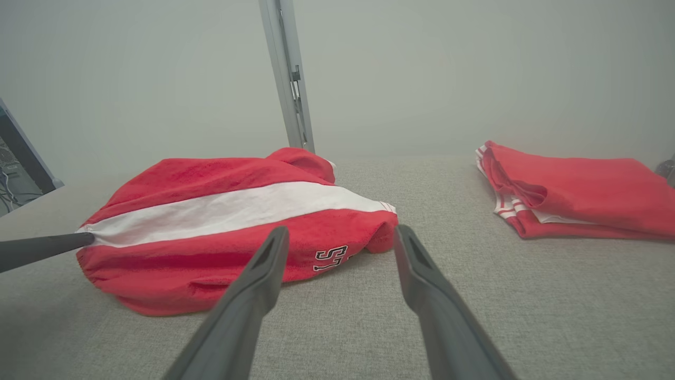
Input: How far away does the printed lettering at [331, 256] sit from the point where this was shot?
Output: About 21.0 centimeters.
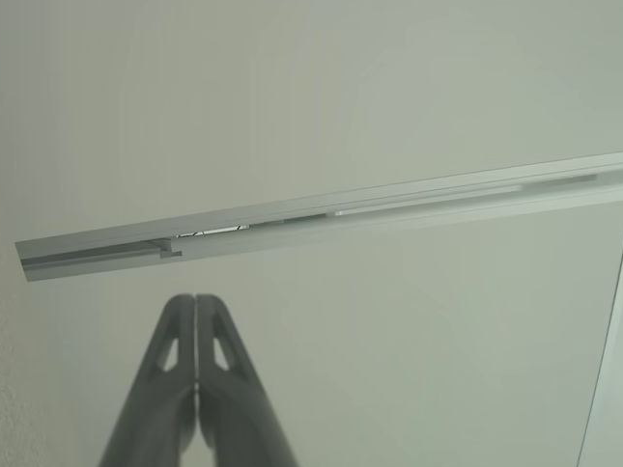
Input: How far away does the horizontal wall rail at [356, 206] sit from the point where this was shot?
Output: About 75.8 centimeters.
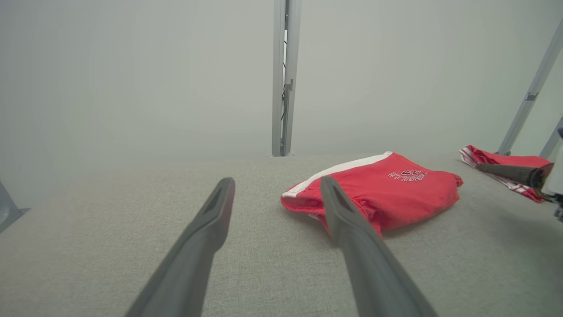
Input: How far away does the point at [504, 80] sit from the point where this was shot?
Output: About 76.1 centimeters.
